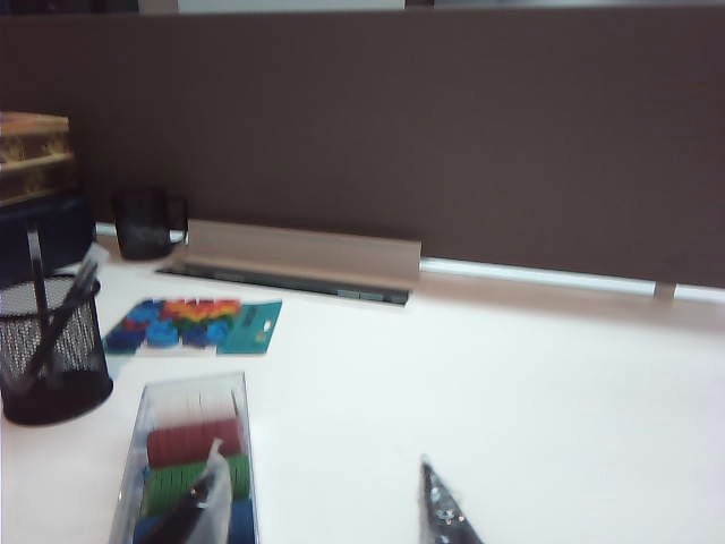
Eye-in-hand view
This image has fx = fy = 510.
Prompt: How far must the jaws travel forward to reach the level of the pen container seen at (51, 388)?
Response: 9 in.

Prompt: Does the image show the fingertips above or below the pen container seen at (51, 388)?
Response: Below.

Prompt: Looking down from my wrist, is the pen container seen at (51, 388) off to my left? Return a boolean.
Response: true

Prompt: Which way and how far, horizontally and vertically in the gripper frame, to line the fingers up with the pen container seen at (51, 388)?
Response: Left: 10 in, down: 8 in.

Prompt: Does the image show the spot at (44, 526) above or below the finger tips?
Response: Below.

